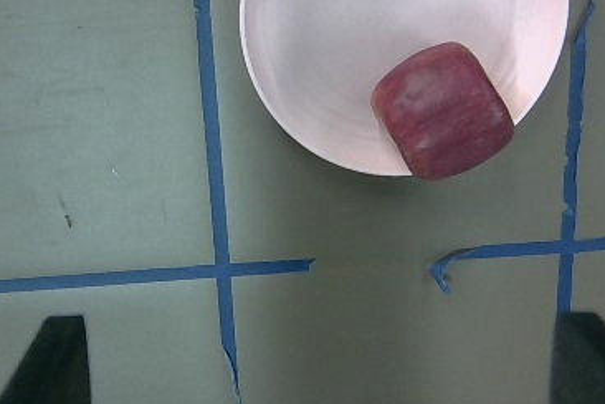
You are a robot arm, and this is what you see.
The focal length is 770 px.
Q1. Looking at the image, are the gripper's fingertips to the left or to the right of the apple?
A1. Left.

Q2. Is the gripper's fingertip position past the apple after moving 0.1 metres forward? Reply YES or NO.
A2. NO.

